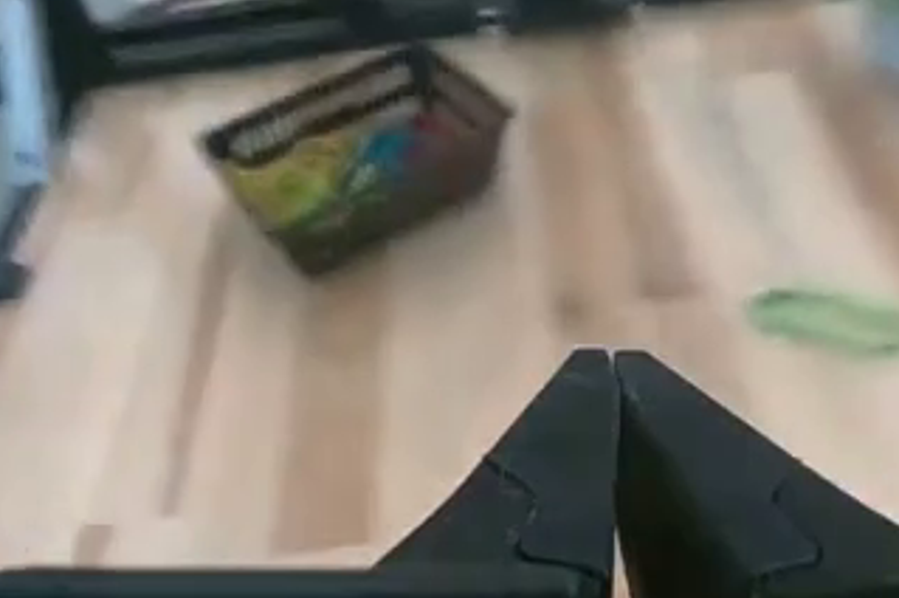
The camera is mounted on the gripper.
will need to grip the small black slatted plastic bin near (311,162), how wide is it 154 millimetres
